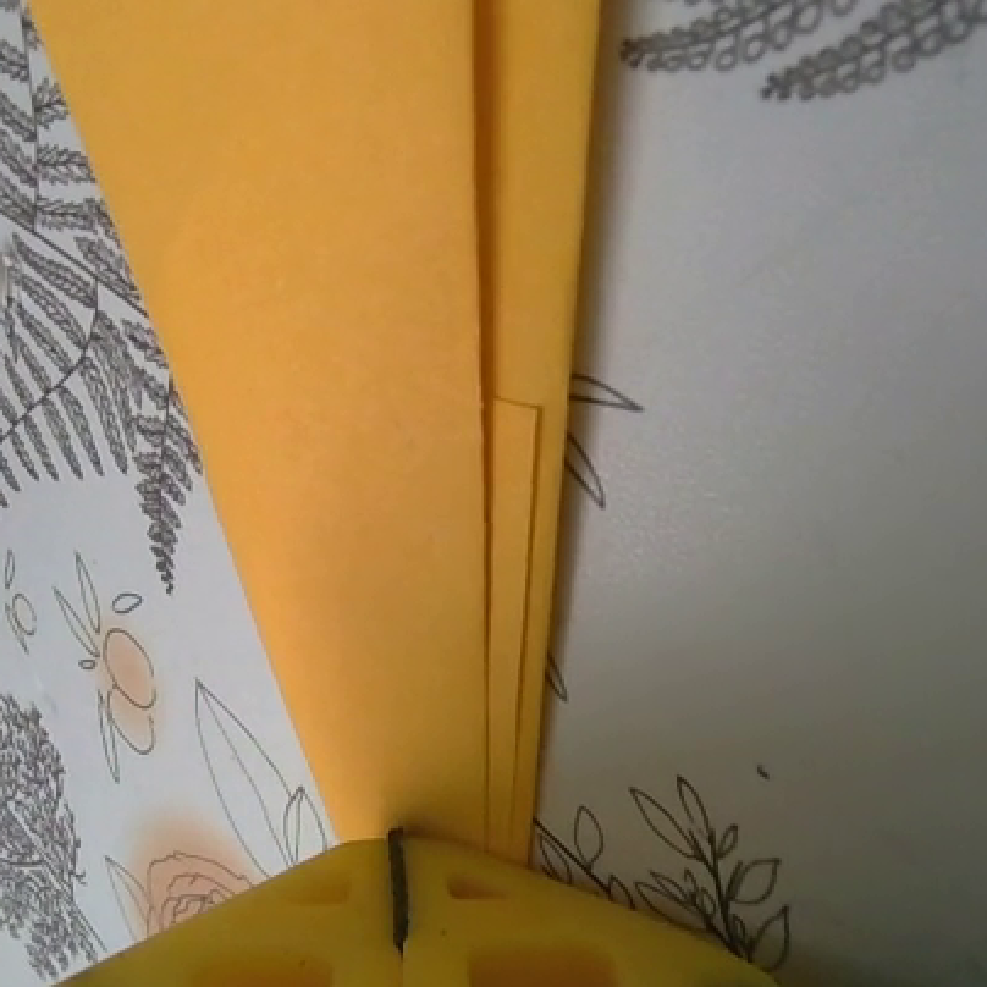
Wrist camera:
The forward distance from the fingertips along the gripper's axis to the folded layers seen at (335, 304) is 0.5 cm.
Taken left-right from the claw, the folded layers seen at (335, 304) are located 0.5 cm left.
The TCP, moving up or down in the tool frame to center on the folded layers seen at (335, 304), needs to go 5.6 cm up.
